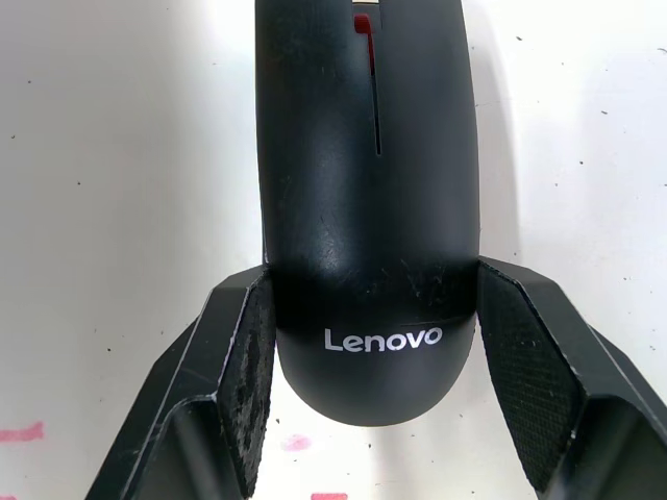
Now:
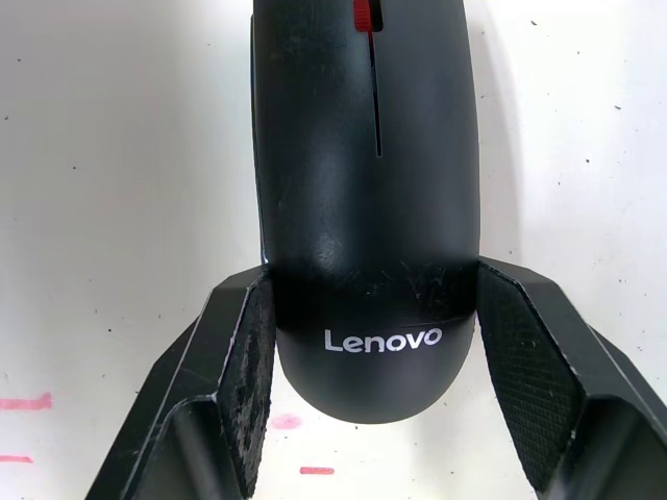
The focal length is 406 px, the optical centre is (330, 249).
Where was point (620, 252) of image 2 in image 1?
[622, 250]
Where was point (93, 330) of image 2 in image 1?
[91, 351]
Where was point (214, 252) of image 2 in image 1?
[218, 264]
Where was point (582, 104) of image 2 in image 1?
[571, 110]
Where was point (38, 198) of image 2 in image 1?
[39, 215]
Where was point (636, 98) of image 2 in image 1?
[621, 103]
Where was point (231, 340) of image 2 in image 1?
on the gripper
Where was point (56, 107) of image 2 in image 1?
[63, 125]
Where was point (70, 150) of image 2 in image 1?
[74, 166]
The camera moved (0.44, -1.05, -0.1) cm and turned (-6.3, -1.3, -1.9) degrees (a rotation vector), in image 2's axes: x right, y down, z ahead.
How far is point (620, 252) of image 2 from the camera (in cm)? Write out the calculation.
Match in image 1: (622, 250)
Lens distortion: too large to triangulate
Estimated depth ≈ 11.7 cm
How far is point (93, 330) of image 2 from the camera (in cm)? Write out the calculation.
Match in image 1: (91, 351)
Lens distortion: small
With the camera's turn undone = (91, 351) rotated by (6.3, 1.3, 1.9) degrees = (105, 296)
Shift in y = 296 − 330 = -34 px
Pixels from centre = 296 − 249 = 47 px
Depth = (focal length × move down − pixels from centre × move ahead) ÷ shift = (406 × (-1.05) − 47 × (-0.1)) ÷ (-34) = (-426.3 − (-4.7)) ÷ (-34) = -421.6 ÷ (-34) = 12.4 cm
